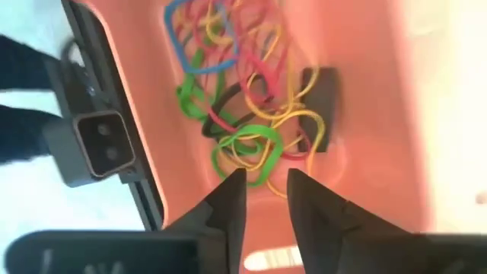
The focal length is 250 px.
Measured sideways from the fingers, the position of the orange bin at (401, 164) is 10.7 cm to the right.
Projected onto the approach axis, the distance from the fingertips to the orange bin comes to 6.8 cm.
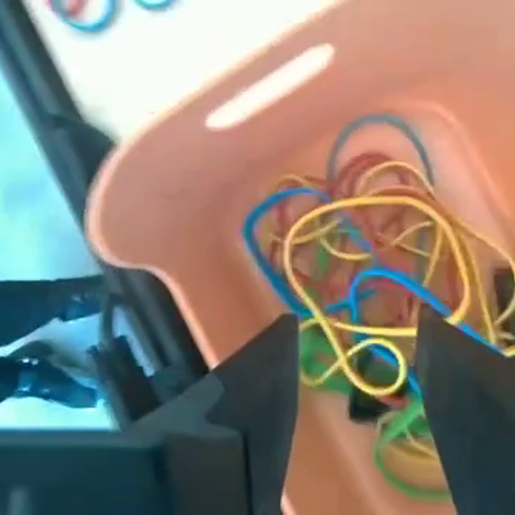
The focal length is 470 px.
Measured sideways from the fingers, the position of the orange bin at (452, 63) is 3.8 cm to the right.
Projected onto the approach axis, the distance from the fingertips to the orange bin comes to 8.0 cm.
